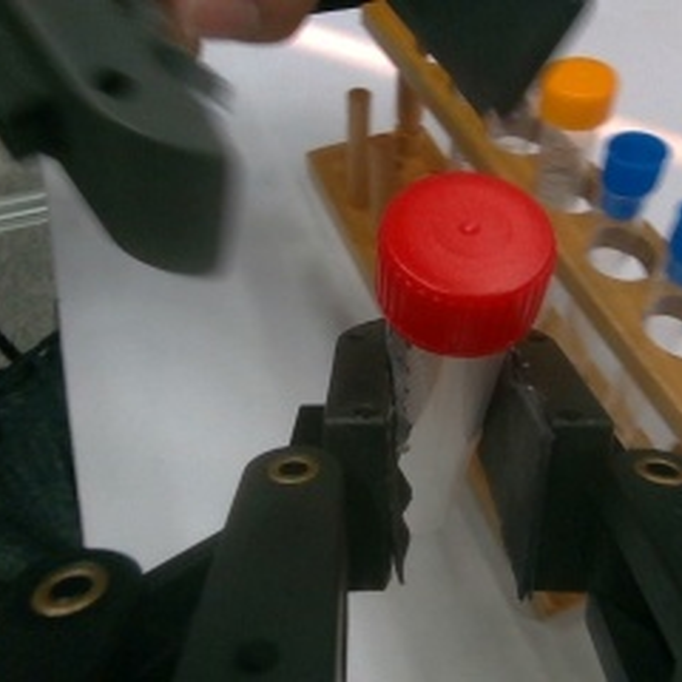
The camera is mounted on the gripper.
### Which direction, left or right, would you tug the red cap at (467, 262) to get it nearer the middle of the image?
left

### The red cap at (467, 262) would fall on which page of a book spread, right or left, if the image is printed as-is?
right

